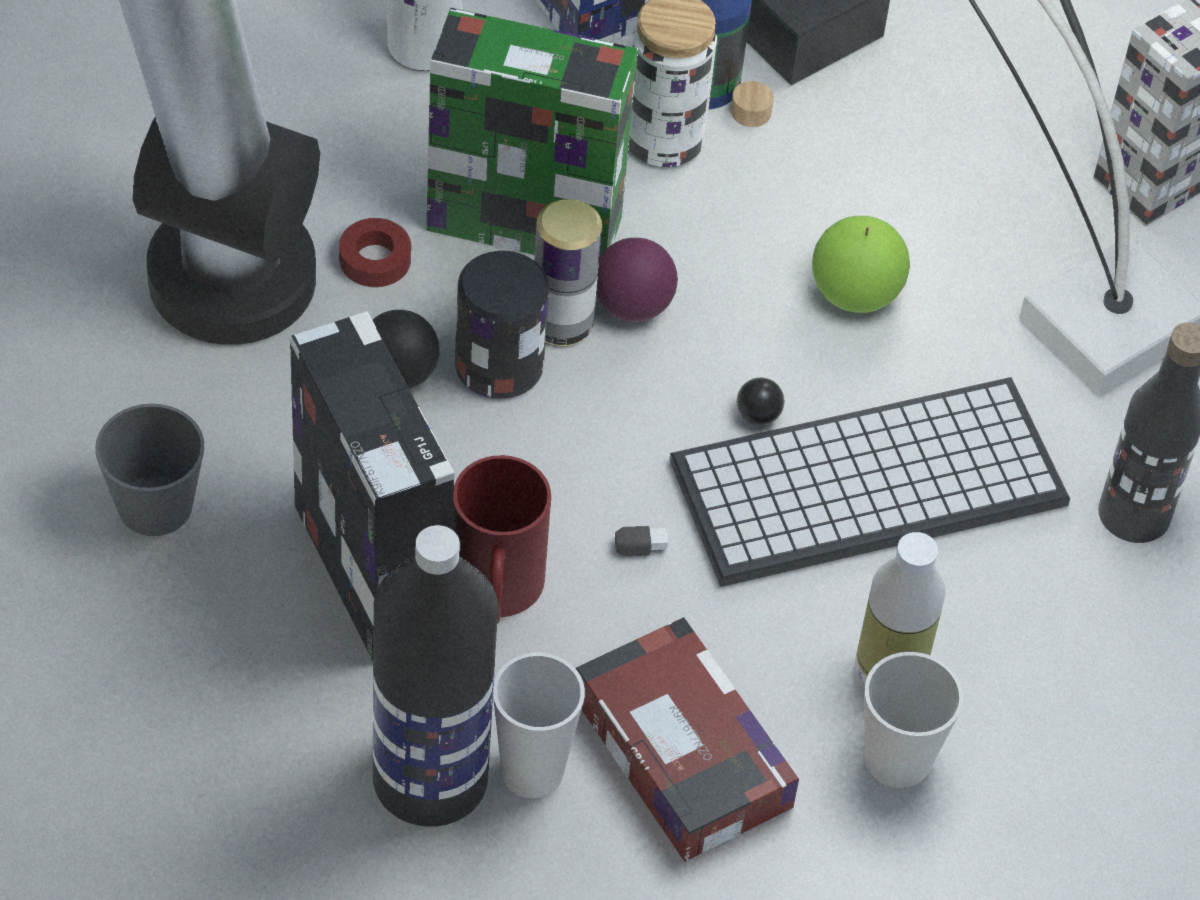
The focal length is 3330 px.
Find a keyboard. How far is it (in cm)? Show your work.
Position in the image: (867, 480)
Opposite edges: (694, 520), (1041, 439)
Apparent size = √((1041 - 694)² + (520 - 439)²) = 356 px
Physical size ≈ 30.2 cm
Depth = focal length × physical size / apparent size = 3330 × 30.2 / 356 = 282.5 cm
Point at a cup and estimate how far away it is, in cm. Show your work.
Position in the image: (536, 721)
Opposite edges: (496, 725), (576, 725)
Apparent size = 576 - 496 = 80 px
Physical size ≈ 5.9 cm
Depth = focal length × physical size / apparent size = 3330 × 5.9 / 80 = 245.6 cm
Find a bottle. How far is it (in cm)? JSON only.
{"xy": [1155, 445], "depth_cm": 260.2}
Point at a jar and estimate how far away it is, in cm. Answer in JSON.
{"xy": [672, 80], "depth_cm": 282.0}
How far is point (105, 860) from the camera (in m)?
2.479
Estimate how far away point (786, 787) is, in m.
2.504
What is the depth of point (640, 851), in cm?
251.0
